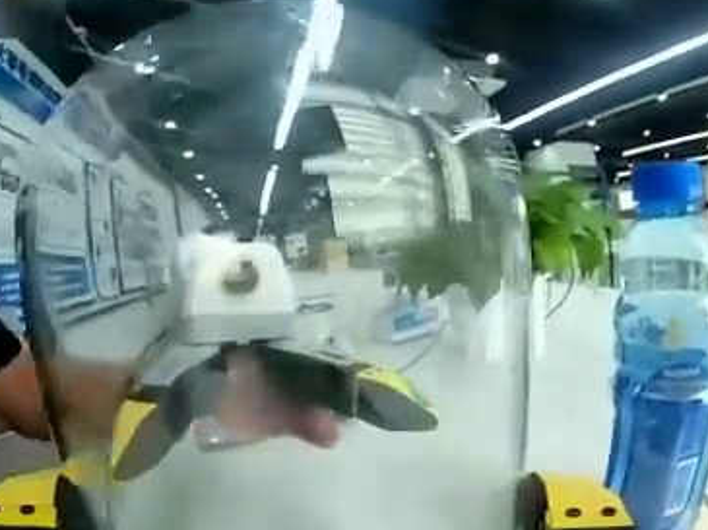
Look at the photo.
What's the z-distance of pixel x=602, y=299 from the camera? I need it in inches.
Approximately 39.3 inches.
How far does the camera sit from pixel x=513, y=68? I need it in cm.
Estimated at 352.9 centimeters.
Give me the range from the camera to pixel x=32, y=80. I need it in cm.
182.9 centimeters from the camera.
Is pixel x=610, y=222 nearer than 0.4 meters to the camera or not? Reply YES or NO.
NO.
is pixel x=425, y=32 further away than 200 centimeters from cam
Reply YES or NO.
YES.
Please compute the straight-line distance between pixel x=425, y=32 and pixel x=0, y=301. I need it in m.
My estimate is 3.564 meters.
